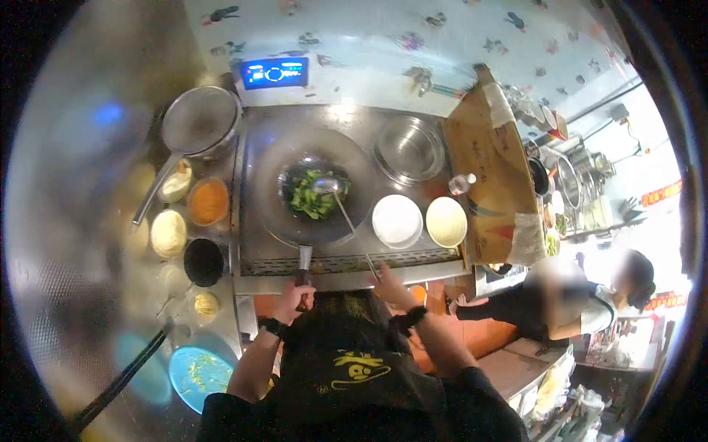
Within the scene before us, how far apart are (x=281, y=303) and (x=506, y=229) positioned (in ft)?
2.89

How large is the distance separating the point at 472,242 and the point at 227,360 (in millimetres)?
1084

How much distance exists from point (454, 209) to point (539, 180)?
1.581ft

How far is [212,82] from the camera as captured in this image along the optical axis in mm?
623

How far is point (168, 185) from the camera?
659mm

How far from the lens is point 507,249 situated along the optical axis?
0.80 m

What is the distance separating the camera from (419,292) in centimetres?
113.5

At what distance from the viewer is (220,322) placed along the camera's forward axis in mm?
637

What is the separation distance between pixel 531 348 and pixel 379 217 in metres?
1.82

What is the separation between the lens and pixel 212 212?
2.278 feet

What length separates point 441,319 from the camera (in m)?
1.68

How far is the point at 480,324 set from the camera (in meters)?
1.59

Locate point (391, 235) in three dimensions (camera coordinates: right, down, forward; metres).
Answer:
(0.143, 0.043, 0.832)

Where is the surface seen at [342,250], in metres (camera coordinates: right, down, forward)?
(-0.035, 0.100, 0.818)

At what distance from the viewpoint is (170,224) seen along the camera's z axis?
2.030 feet

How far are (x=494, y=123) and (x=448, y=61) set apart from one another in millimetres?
298

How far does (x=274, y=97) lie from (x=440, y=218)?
0.83 meters

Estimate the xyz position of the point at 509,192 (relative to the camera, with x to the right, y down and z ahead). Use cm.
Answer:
(60.7, -12.0, 71.6)
